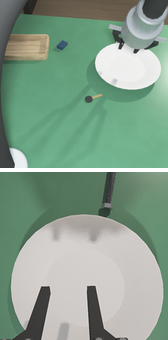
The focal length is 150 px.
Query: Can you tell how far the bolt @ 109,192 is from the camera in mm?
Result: 183
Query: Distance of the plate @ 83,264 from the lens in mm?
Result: 199
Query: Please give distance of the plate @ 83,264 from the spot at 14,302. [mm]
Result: 100
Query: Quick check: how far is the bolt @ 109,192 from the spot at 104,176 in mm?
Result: 26
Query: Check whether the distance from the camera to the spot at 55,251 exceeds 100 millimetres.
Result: Yes.
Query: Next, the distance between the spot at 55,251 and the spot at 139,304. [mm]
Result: 122
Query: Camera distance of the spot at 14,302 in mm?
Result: 195
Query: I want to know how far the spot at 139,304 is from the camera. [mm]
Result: 187
